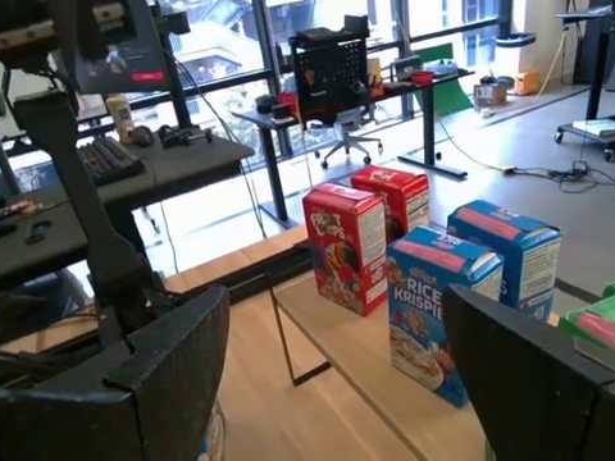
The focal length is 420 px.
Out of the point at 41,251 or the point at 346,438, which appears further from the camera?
the point at 41,251

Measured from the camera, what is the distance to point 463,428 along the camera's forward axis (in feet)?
1.001

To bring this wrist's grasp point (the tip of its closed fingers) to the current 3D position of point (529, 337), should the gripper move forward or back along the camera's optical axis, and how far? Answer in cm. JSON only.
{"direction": "back", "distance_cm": 3.5}

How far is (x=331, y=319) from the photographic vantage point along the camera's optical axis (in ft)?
1.442

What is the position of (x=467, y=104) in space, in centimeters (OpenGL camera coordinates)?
(177.4, 140.7, -463.9)

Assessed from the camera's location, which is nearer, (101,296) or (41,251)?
(101,296)

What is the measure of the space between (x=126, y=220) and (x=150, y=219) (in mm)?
2372

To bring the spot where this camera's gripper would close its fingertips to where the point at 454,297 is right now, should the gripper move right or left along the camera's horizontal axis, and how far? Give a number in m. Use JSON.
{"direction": "right", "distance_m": 0.026}

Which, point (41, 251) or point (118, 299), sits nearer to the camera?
point (118, 299)

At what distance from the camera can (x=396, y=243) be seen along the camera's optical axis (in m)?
0.313

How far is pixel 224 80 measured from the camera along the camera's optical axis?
3574 millimetres

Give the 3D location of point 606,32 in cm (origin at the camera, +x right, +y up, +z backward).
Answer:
(221.1, 146.6, -307.5)

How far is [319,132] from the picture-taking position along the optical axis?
146.22 inches

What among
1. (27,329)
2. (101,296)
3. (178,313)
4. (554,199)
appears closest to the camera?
(178,313)

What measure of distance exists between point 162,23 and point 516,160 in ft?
9.818

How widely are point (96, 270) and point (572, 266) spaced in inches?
84.44

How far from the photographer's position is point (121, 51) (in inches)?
40.61

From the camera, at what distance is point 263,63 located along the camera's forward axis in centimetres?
369.3

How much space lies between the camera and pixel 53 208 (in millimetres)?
1180

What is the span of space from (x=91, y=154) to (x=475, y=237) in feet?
3.915

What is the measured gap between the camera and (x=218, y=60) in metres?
3.498

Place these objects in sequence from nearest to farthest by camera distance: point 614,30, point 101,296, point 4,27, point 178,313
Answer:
point 178,313, point 4,27, point 101,296, point 614,30

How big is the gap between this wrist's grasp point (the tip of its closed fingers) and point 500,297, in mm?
253

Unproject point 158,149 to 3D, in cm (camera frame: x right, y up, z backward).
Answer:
(-46.6, 25.4, -128.8)

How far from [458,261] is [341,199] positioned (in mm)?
151

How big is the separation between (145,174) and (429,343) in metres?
0.939

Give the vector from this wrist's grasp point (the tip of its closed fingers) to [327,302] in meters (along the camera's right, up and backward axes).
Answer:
(0.013, -0.062, -0.356)
